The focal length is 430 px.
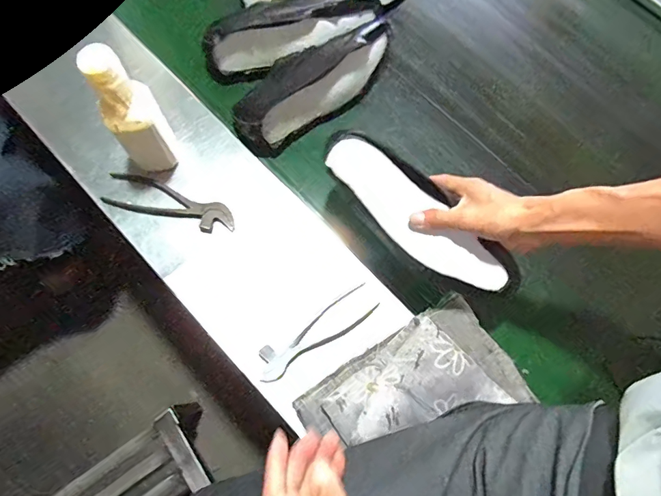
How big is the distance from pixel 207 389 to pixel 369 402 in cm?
87.1

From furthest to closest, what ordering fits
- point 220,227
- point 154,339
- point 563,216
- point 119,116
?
1. point 154,339
2. point 220,227
3. point 119,116
4. point 563,216

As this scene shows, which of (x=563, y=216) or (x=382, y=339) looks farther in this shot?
(x=382, y=339)

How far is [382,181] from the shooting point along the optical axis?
535 mm

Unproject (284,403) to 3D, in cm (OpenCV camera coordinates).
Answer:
(-5.9, 19.9, 55.1)

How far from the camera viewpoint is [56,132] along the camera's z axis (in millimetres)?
663

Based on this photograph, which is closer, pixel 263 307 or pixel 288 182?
pixel 263 307

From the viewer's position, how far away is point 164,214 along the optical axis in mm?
630

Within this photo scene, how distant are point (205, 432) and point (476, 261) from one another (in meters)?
0.979

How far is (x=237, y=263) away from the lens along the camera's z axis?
1.991 feet

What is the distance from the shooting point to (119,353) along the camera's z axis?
1228 millimetres

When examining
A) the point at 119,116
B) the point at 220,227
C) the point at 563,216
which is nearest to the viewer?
the point at 563,216

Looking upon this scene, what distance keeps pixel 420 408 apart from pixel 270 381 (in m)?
0.191

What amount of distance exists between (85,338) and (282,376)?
89.7 centimetres

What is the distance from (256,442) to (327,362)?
82.2 cm

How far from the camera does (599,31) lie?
817mm

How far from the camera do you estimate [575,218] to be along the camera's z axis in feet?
1.405

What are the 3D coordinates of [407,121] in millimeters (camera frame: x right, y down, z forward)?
(132, -216, 738)

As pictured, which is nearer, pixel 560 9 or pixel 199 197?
pixel 199 197

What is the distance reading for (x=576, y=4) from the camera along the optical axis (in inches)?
32.89

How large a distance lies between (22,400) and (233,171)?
99.3 cm

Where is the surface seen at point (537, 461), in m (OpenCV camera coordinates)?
(0.178, 0.183, 0.369)

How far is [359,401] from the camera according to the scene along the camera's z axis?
518 mm
